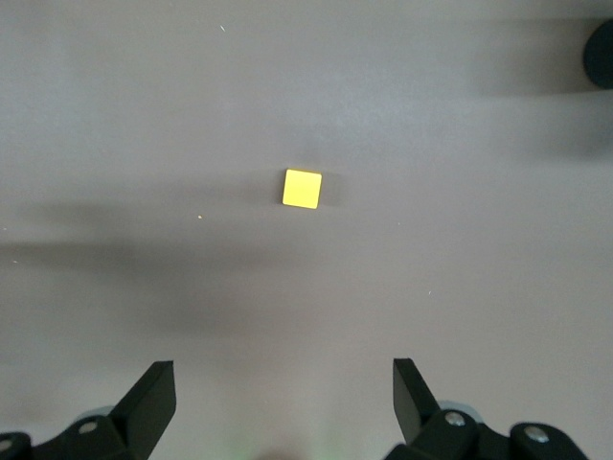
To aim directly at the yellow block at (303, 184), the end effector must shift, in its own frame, up.
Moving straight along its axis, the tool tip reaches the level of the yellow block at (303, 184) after 368 mm.
